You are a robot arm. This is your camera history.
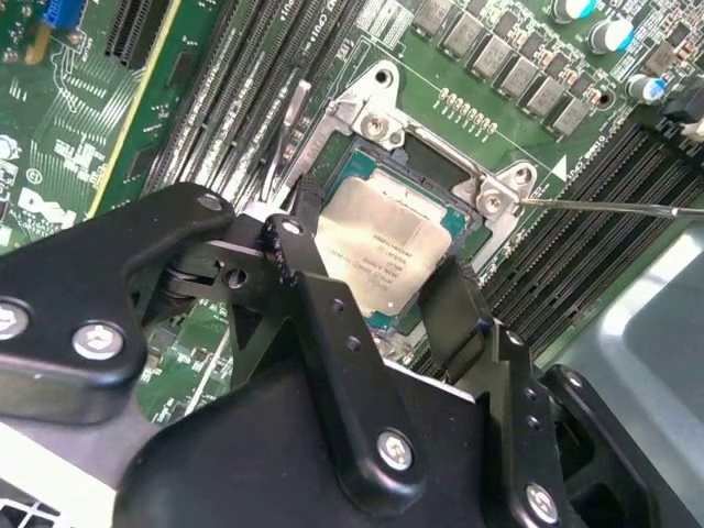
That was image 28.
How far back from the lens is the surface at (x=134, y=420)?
Around 6.3 cm.
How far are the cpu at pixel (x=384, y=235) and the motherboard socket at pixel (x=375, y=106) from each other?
Around 4.1 cm.
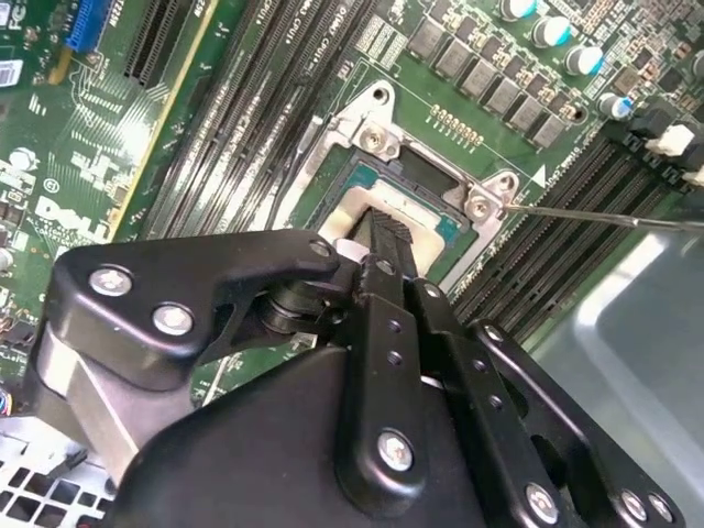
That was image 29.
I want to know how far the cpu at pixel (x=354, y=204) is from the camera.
Around 15.6 cm.
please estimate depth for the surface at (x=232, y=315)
Around 9.7 cm.
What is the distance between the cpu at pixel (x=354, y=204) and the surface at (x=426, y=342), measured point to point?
Around 6.3 cm.
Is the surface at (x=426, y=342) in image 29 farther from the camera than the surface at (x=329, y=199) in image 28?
No.
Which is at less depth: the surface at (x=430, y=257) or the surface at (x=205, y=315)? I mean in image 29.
The surface at (x=205, y=315).
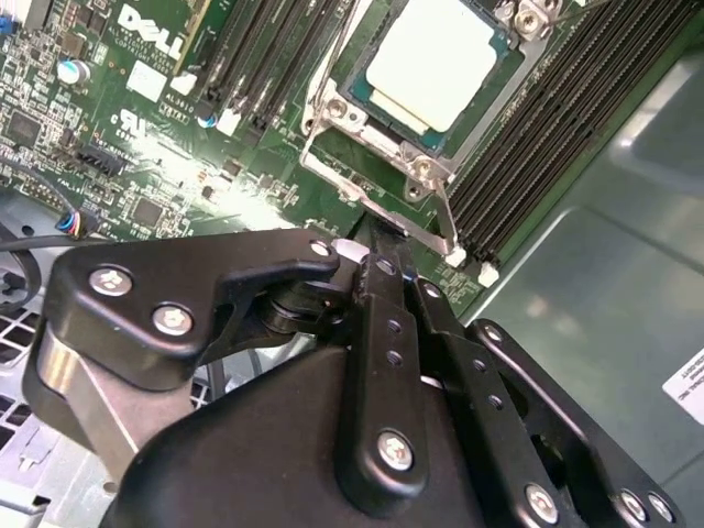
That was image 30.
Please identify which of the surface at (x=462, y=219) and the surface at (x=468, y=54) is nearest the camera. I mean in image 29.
The surface at (x=468, y=54).
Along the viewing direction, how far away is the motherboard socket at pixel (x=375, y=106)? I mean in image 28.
Around 13.3 cm.
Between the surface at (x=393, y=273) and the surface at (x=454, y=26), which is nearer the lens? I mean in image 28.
The surface at (x=454, y=26).
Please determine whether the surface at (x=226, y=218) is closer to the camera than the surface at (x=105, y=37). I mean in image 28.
Yes.
